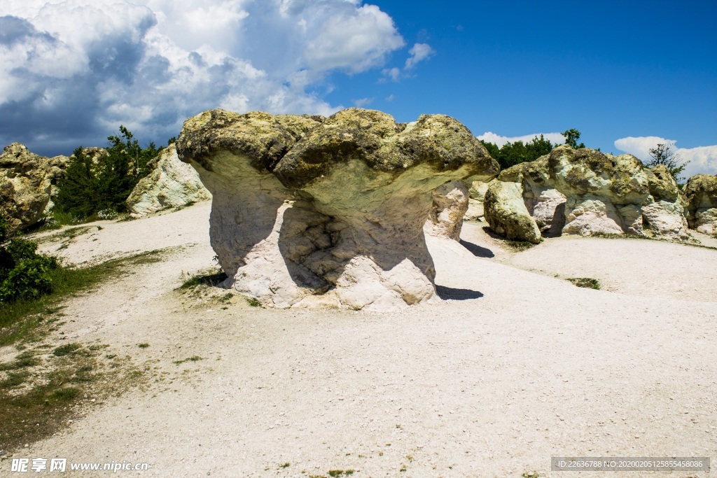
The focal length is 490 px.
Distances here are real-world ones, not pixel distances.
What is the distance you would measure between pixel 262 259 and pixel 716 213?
22053 mm

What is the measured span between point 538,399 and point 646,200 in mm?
17129

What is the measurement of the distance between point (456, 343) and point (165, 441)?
4.09 meters

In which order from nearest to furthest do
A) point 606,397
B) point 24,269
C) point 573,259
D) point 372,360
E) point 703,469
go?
point 703,469
point 606,397
point 372,360
point 24,269
point 573,259

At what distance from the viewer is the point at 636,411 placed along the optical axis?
534 centimetres

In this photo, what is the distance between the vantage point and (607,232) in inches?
746

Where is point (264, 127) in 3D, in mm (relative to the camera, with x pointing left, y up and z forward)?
(1783, 2121, 9281)

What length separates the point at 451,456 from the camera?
15.7 feet

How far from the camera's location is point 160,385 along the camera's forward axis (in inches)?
257

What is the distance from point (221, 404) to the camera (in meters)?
6.05

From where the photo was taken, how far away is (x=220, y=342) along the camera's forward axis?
7840 millimetres

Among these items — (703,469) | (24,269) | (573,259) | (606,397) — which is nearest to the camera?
(703,469)

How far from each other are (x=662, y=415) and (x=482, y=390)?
1.90 m

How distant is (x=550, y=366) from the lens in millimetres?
6359

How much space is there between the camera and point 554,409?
5410 mm

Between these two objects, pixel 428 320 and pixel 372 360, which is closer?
pixel 372 360

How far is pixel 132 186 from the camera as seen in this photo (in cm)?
2450

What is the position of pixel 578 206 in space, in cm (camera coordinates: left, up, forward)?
(-868, 127, 1933)

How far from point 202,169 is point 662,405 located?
8651 mm

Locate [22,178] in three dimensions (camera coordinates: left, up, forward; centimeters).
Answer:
(1397, 253, 2039)

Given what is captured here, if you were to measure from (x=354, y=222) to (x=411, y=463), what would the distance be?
5472mm

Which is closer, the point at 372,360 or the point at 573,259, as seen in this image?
the point at 372,360

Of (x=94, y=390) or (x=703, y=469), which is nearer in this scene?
(x=703, y=469)
